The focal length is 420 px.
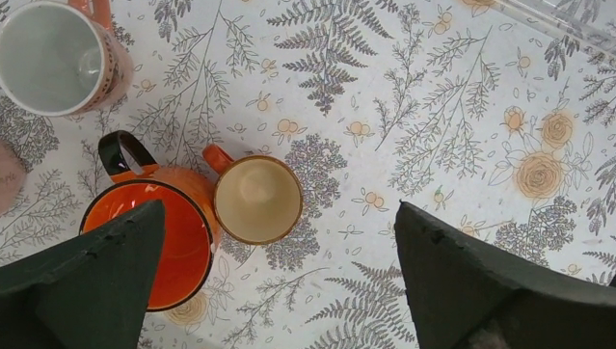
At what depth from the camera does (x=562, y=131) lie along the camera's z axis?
0.363 meters

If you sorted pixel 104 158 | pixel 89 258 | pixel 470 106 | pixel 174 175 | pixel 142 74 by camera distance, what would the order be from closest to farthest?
pixel 89 258 < pixel 104 158 < pixel 174 175 < pixel 142 74 < pixel 470 106

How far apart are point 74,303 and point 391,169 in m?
0.299

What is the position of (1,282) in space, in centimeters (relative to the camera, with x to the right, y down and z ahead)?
(-5.5, 2.0, 7.2)

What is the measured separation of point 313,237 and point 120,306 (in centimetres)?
26.0

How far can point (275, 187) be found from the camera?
0.974ft

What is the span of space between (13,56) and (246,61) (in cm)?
16.1

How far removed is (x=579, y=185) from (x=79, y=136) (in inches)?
16.90

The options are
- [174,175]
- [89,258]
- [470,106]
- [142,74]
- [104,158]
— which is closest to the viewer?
[89,258]

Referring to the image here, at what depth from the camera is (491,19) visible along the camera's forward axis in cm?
34.2

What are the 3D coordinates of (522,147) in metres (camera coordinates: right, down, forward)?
(0.183, -0.024, 0.362)

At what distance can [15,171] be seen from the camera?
0.310 meters

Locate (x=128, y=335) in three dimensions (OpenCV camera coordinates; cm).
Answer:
(-5.0, 4.5, 11.5)

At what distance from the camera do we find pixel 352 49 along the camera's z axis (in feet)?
1.107

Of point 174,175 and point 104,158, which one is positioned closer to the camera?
point 104,158

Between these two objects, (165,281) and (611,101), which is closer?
(165,281)

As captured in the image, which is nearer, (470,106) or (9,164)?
(9,164)

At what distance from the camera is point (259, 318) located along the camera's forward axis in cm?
36.9

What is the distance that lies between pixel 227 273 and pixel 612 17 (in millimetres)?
387

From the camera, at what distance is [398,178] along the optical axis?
358 millimetres

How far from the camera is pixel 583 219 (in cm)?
37.8

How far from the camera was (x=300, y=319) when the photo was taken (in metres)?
0.373

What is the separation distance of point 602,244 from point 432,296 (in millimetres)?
353
